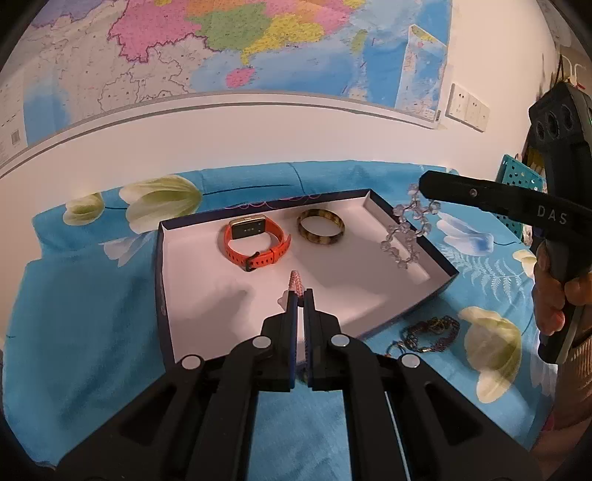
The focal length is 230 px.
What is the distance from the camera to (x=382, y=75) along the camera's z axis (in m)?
0.291

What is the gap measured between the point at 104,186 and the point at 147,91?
15.1cm

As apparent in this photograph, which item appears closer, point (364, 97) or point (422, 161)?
point (364, 97)

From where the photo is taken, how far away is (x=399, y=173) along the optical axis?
0.421 m

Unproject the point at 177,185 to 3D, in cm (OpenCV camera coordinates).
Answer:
(-16.5, -7.3, 27.6)

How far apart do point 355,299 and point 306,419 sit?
124 millimetres

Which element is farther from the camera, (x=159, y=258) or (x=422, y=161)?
(x=422, y=161)

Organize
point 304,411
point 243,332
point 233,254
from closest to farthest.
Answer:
1. point 304,411
2. point 243,332
3. point 233,254

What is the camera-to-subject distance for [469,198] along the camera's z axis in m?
0.112

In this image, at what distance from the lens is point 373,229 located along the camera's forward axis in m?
0.306

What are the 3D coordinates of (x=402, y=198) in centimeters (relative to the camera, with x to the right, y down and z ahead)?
(20.5, -7.8, 40.8)

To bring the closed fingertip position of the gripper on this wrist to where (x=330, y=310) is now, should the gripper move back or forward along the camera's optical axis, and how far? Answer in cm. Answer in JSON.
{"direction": "forward", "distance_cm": 7.1}

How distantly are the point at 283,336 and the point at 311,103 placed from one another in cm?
31.8

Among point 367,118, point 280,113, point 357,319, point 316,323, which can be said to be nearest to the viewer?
point 316,323

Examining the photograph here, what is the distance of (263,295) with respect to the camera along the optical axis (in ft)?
0.673

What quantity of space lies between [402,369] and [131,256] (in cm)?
27.3

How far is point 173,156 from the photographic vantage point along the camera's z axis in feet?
0.874

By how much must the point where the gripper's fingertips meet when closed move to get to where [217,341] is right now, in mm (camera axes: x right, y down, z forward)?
(-65, 49, 33)

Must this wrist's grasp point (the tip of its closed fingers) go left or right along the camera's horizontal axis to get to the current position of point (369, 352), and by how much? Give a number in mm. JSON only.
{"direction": "right", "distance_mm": 26}

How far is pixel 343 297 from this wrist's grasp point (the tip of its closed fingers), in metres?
0.098

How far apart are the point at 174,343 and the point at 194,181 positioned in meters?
0.216

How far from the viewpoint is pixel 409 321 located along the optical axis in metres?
0.198

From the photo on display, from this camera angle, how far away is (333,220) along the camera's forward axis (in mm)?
304

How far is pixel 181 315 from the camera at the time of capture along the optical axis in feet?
0.568

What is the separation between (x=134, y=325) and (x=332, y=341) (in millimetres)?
182

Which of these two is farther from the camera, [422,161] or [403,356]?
[422,161]

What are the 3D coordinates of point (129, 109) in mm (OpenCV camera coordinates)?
(-217, -165, 197)
